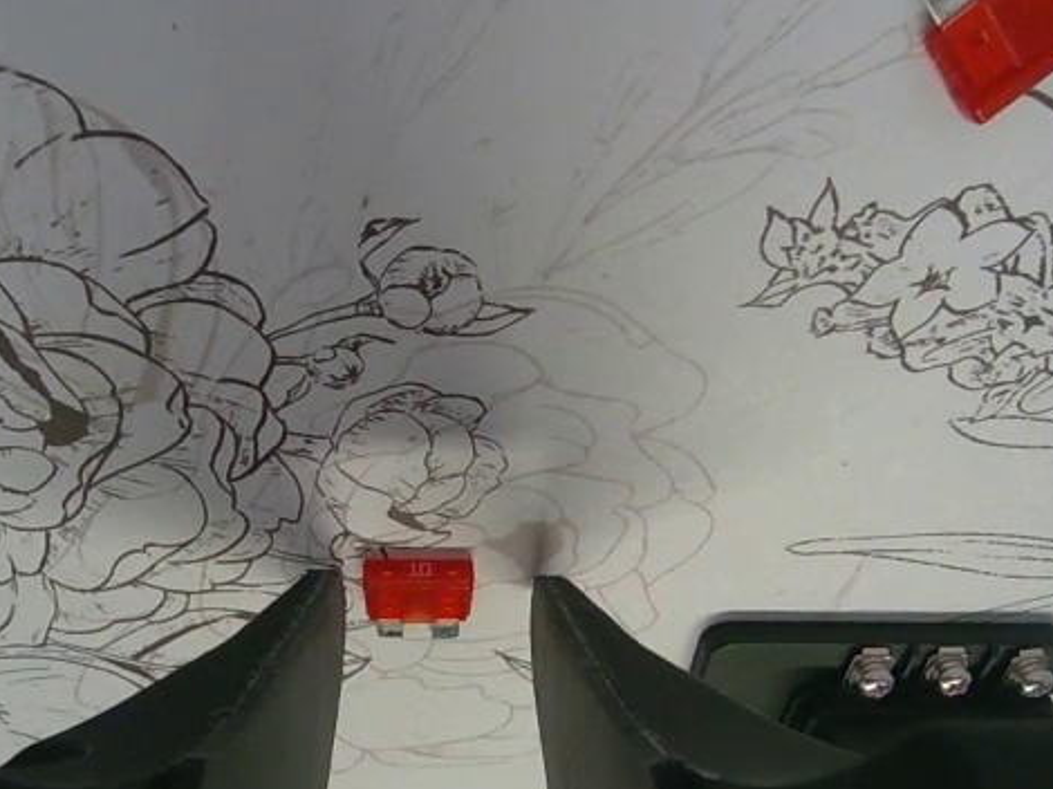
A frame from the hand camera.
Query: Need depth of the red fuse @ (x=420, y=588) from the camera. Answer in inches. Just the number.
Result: 5.9
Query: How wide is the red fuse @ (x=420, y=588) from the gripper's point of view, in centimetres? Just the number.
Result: 1.8
